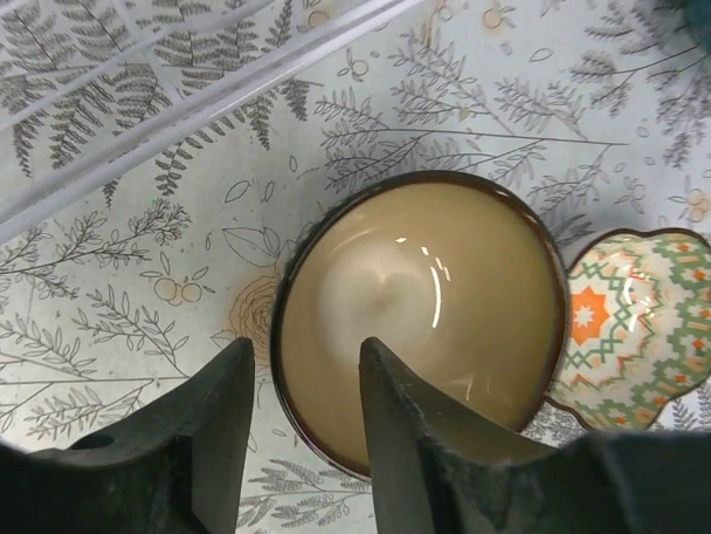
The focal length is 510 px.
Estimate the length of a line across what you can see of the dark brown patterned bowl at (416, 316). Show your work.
True size ≈ 10.9 cm
Edge pixels: (271, 360), (562, 272)
Apparent size = √((562 − 271)² + (360 − 272)²) = 304 px
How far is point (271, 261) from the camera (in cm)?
21.7
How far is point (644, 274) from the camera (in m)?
0.24
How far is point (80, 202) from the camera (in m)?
0.20
